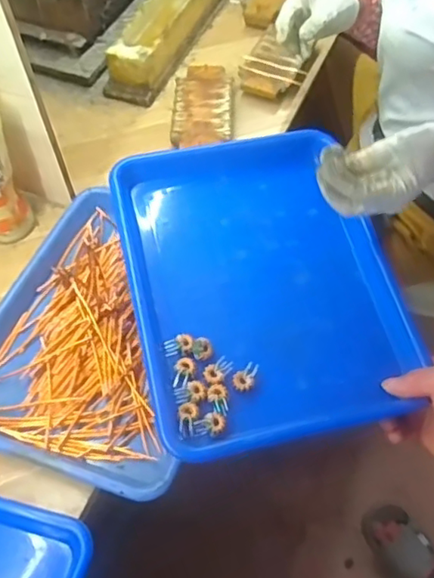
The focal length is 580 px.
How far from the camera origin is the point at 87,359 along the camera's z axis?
0.613 meters

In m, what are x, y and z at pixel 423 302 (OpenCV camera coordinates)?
(0.385, 0.027, 1.039)

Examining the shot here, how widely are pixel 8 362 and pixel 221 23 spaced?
671 millimetres

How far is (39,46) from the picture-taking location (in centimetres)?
90.8

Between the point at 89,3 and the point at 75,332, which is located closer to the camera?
the point at 75,332

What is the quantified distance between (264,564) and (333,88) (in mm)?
952

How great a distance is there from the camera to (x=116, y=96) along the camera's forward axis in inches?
34.69

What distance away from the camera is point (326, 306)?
1.876 feet

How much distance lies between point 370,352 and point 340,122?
0.653 metres

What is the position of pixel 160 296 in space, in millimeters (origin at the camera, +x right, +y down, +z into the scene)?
(-52, 8, 567)

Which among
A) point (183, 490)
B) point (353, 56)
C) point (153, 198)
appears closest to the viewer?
point (153, 198)

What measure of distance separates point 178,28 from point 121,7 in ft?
0.333

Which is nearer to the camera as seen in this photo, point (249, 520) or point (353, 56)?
point (353, 56)

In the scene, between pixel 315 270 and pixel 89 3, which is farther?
pixel 89 3

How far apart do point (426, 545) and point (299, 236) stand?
79.5 cm

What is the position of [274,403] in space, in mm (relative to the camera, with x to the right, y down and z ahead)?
(53, 102, 511)

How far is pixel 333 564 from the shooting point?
1.196m

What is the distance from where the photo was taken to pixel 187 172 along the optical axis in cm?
64.0

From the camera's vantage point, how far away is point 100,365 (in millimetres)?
610

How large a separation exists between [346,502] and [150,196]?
95.4cm

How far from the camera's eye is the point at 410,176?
1.675 ft

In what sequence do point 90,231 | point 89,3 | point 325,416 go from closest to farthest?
1. point 325,416
2. point 90,231
3. point 89,3

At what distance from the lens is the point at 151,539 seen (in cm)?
112.9
